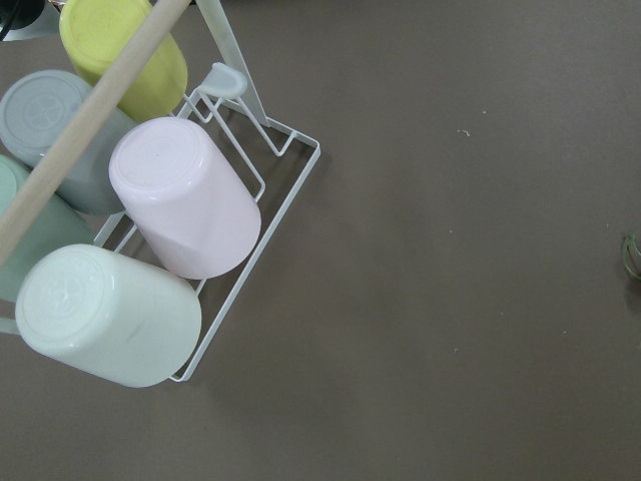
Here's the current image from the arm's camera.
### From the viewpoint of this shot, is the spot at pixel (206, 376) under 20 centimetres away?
nope

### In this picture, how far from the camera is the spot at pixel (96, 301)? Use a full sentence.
The distance from the camera to the spot at pixel (96, 301) is 22.4 centimetres.

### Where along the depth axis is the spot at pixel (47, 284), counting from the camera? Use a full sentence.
The spot at pixel (47, 284) lies at roughly 22.9 centimetres from the camera.

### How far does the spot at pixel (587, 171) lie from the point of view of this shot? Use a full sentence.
The distance between the lens and the spot at pixel (587, 171) is 39.2 centimetres.

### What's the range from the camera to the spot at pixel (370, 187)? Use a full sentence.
The range from the camera to the spot at pixel (370, 187) is 40.3 centimetres.

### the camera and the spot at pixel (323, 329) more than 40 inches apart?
nope

